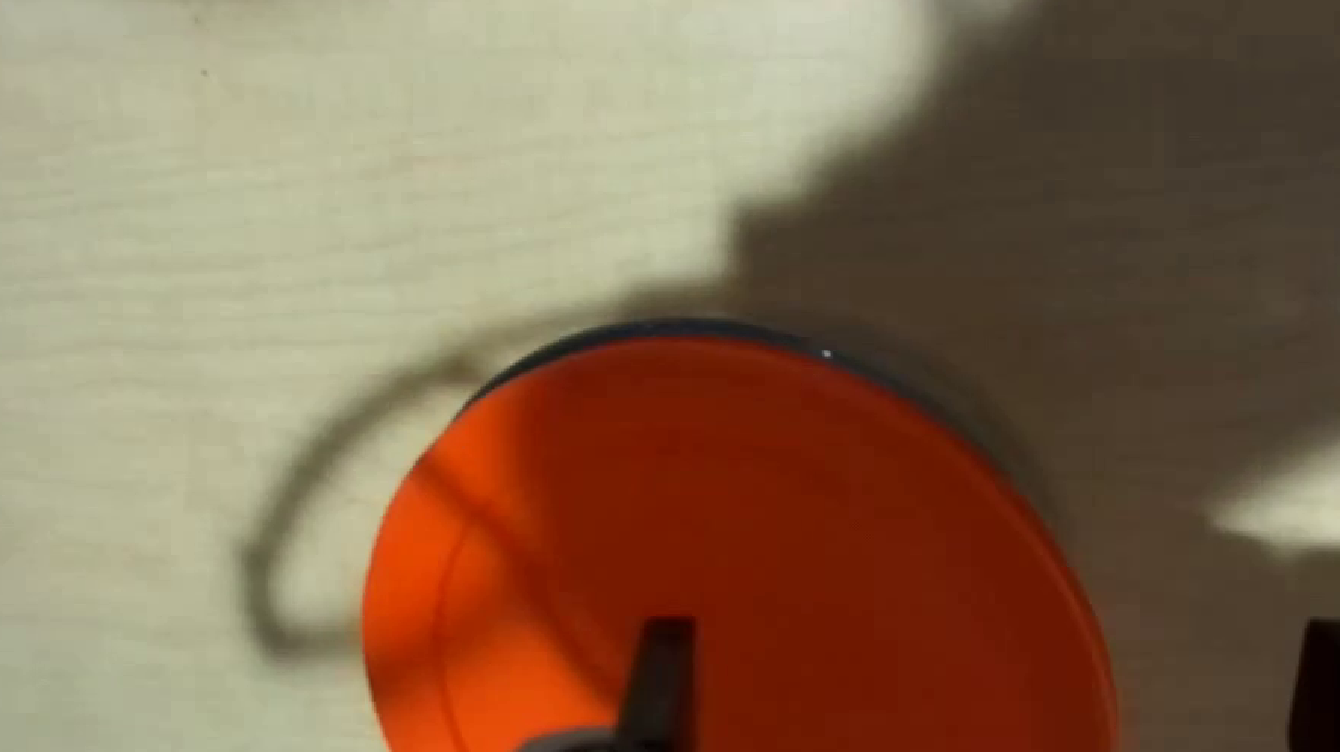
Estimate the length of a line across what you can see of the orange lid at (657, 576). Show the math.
Real size ≈ 13.9 cm
Edges: (387, 514), (1110, 680)
Apparent size = √((1110 − 387)² + (680 − 514)²) = 742 px
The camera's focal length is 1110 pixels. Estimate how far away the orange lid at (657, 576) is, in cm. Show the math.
Distance from the camera = focal length × real size ÷ apparent size = 1110 × 13.9 ÷ 742 = 20.8 cm
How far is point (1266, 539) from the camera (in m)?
0.256
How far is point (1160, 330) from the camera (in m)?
0.246
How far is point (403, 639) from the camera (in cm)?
22.6
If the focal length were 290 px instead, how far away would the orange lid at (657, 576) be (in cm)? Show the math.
Distance from the camera = focal length × real size ÷ apparent size = 290 × 13.9 ÷ 742 = 5.4 cm
